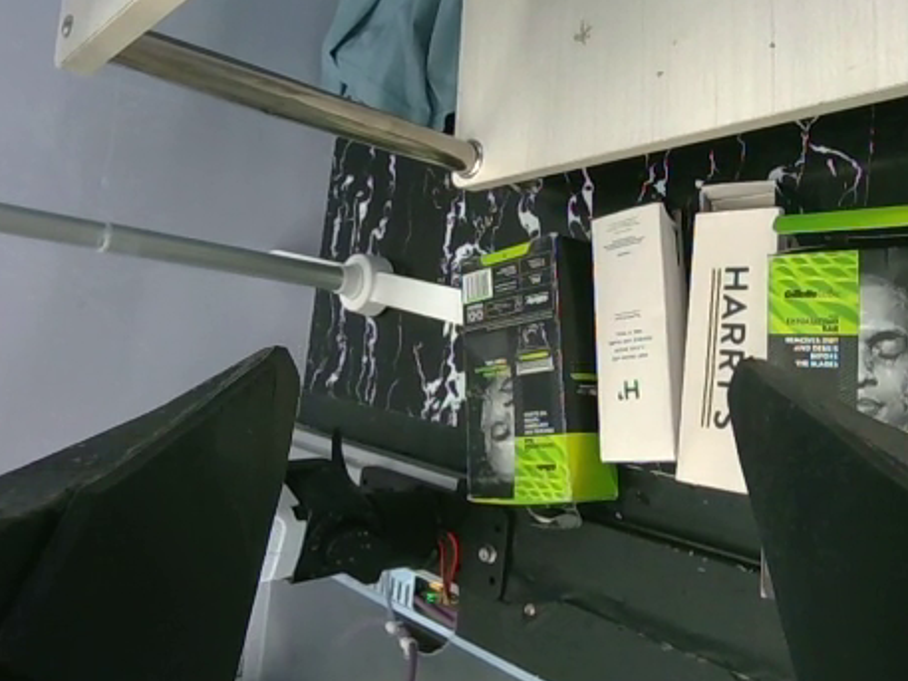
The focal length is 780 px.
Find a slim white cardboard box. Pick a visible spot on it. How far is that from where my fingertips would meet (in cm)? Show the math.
Where the fingertips would meet: pixel (505, 380), depth ≈ 14.9 cm
Slim white cardboard box: pixel (636, 241), depth ≈ 51.2 cm
Forward = object depth - fingertip depth = 51.2 - 14.9 = 36.3 cm
Right of the fingertips ≈ 8.2 cm
Down from the fingertips ≈ -4.4 cm
Total distance = √(forward² + right² + down²) = √(36.3² + 8.2² + (-4.4)²) = 37.5 cm
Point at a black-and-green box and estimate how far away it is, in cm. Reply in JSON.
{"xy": [885, 290], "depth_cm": 37.7}
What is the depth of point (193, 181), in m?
0.822
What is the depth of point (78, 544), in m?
0.077
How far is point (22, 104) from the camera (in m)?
0.713
